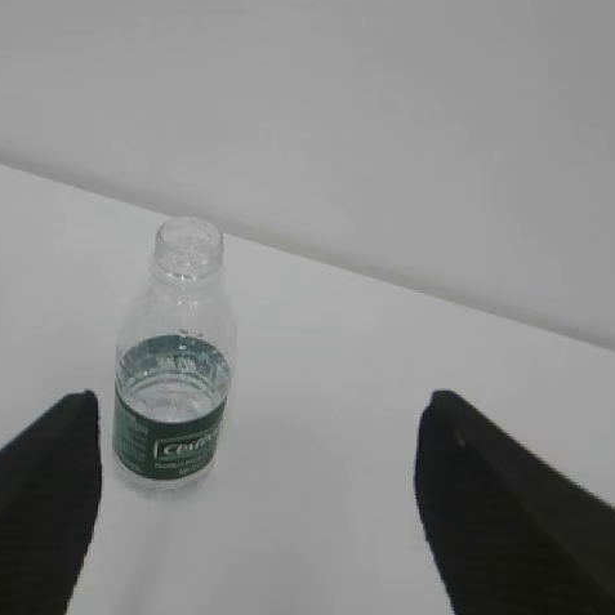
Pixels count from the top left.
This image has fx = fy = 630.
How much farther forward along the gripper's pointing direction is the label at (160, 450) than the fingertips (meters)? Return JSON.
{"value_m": 0.163}

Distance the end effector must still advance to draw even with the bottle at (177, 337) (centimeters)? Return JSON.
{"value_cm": 16.1}

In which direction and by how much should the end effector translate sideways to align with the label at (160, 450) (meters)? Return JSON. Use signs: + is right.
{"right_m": -0.047}

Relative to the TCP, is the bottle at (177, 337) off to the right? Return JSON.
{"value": false}

